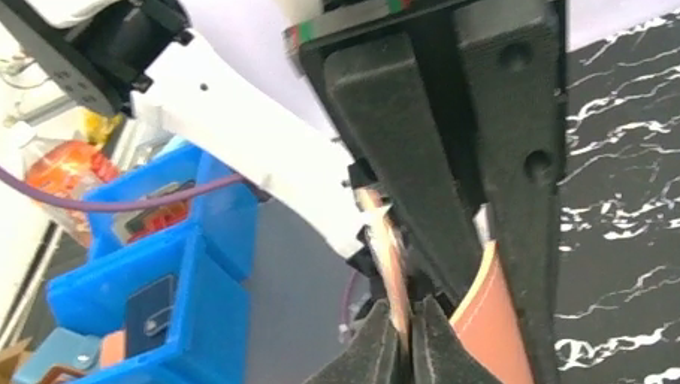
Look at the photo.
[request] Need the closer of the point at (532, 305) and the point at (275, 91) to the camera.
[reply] point at (532, 305)
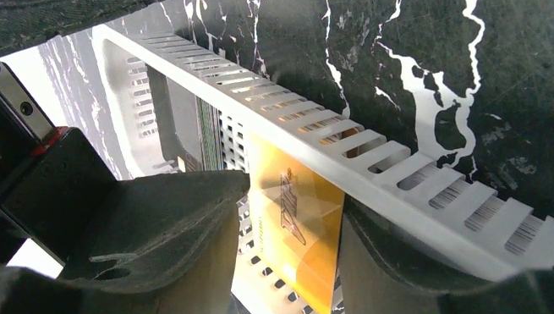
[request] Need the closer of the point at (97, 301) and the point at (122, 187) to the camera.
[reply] point at (97, 301)
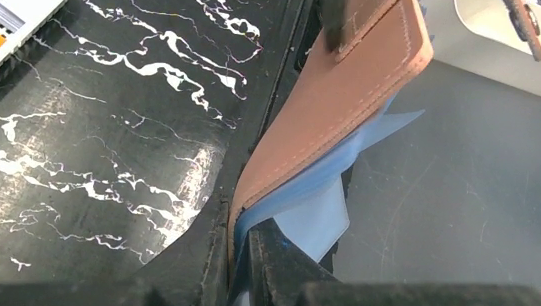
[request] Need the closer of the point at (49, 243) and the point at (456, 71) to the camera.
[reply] point at (49, 243)
